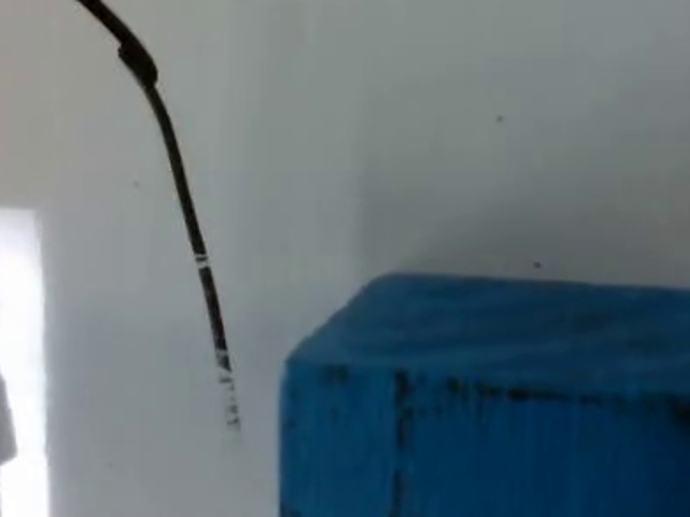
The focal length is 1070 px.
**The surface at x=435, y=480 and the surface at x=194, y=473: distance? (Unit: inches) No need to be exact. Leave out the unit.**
3

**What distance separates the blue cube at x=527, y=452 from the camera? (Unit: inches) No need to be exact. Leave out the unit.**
4

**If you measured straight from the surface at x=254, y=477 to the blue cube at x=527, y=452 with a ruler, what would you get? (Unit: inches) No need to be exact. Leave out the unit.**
3

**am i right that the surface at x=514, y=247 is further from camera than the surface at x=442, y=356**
Yep.

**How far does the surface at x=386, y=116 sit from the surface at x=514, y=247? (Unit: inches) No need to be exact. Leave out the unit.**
1

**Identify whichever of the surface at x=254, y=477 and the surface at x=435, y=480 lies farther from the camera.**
surface at x=254, y=477

